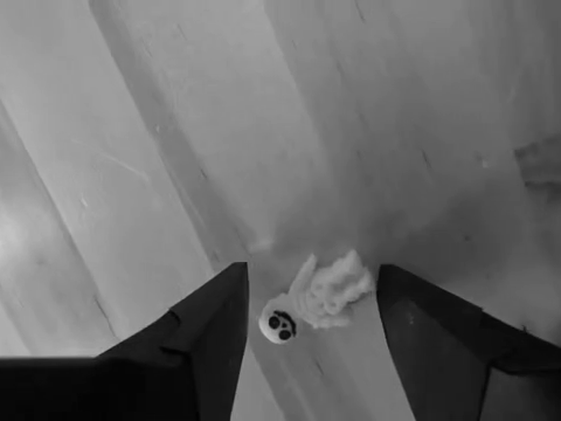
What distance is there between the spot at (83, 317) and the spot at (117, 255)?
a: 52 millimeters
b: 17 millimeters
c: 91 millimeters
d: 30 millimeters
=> d
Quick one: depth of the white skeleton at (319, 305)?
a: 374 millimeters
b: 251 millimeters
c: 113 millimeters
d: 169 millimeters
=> c
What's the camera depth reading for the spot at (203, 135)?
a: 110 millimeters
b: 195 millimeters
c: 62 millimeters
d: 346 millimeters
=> a
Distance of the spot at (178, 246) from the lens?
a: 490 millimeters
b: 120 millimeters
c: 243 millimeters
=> b
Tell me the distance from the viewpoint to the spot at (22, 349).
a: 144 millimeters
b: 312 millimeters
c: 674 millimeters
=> a
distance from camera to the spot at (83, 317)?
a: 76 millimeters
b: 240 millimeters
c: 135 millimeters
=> c
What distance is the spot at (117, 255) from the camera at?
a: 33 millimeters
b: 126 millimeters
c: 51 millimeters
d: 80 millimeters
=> b
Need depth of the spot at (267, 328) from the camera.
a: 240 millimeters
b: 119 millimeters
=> b
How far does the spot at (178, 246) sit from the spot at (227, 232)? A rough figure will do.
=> 18 millimeters
